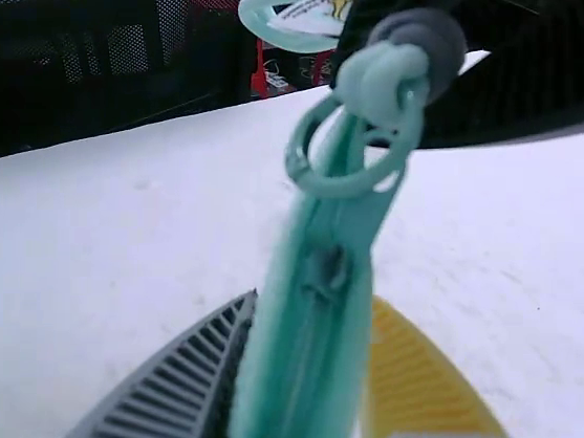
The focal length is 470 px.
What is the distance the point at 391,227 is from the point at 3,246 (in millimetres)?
307

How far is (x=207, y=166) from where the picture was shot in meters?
0.453

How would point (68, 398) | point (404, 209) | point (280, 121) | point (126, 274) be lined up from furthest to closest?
point (280, 121) → point (404, 209) → point (126, 274) → point (68, 398)

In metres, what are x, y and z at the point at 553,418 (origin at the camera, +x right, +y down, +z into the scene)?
(0.149, 0.114, 0.275)

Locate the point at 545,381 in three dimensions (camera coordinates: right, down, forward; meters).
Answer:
(0.154, 0.099, 0.293)

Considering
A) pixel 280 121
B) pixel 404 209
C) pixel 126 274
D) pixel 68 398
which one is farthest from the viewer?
pixel 280 121

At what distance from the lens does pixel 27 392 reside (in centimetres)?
27.7

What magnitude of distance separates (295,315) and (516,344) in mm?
258

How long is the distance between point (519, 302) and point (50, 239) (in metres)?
0.355

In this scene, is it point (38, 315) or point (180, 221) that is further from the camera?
point (180, 221)

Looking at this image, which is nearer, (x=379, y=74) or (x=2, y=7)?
(x=379, y=74)

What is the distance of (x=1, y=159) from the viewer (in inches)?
17.27

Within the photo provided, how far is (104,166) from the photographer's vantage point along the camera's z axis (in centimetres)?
44.4

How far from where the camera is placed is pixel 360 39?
0.114 metres

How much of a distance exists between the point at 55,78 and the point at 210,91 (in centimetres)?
21.0

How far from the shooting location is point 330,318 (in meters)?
0.111

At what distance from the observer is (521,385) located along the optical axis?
0.954ft

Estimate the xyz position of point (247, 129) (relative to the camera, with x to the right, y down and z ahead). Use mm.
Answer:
(-47, -97, 506)

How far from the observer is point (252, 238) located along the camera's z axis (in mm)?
381

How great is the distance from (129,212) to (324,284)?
0.323 m

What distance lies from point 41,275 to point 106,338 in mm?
82

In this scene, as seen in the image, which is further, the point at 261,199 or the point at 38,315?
the point at 261,199

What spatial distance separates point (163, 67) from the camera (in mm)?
627
